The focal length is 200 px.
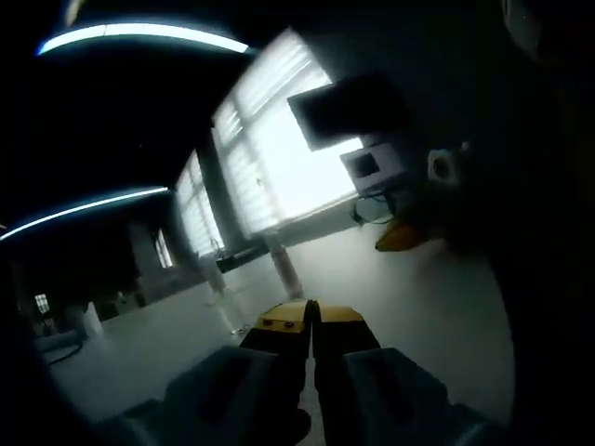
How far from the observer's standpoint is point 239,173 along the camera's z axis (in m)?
2.146

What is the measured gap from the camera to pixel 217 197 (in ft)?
8.260

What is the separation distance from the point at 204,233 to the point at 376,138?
2924 mm

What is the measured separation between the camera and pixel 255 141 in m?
1.907

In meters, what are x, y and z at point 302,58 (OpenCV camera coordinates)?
(0.001, -1.417, 1.366)

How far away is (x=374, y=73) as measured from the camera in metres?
0.908

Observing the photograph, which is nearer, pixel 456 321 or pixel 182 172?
pixel 456 321

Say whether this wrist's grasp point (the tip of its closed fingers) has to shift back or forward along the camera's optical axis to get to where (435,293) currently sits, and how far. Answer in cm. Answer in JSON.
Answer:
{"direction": "forward", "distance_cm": 3.7}

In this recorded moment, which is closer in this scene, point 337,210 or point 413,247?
point 413,247

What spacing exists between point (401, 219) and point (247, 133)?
2.057 metres

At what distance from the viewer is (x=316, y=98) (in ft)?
3.103

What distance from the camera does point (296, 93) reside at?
4.951 ft

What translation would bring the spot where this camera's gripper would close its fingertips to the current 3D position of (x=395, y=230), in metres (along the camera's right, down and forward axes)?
(0.122, -0.032, 0.110)

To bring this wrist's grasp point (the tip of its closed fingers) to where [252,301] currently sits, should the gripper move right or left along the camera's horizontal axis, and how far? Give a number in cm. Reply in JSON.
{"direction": "left", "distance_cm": 10.8}

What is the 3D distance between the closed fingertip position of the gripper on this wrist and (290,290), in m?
0.236

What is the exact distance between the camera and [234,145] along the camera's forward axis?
2114mm

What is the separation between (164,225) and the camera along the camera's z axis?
13.873ft

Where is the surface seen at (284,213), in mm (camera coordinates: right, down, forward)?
(-172, -29, 1851)

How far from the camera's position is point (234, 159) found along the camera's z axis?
214.8cm

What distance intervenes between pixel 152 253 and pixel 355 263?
480.0cm

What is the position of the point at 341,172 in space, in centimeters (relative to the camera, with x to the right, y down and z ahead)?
(29.0, -32.5, 143.0)

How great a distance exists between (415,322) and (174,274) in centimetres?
120.4

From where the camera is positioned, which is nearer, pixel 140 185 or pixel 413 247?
pixel 413 247

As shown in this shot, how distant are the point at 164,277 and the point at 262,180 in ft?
4.323

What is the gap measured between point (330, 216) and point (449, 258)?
1.340 metres

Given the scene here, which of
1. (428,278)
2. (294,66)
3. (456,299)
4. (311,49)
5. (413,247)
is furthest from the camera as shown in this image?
(294,66)

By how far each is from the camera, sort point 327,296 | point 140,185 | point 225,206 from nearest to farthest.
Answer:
point 327,296
point 225,206
point 140,185
